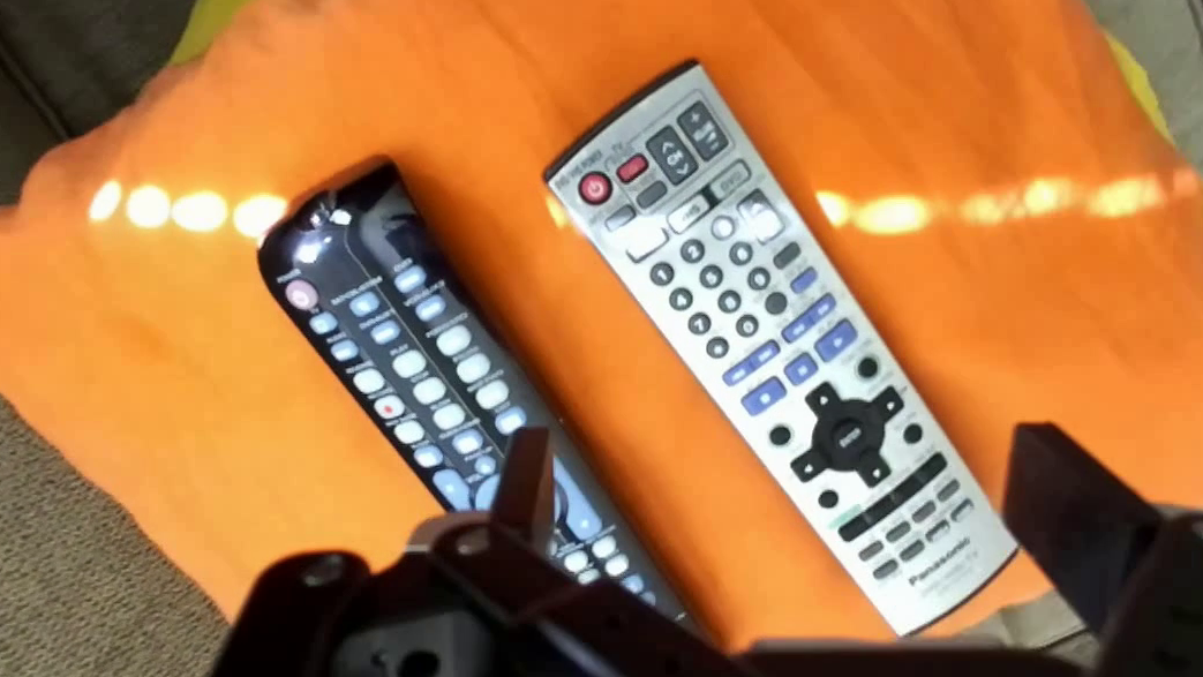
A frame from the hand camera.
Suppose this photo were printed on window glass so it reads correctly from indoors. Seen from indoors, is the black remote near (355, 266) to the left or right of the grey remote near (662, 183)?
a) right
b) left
b
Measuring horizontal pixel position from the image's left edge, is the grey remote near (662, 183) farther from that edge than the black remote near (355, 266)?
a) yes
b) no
a
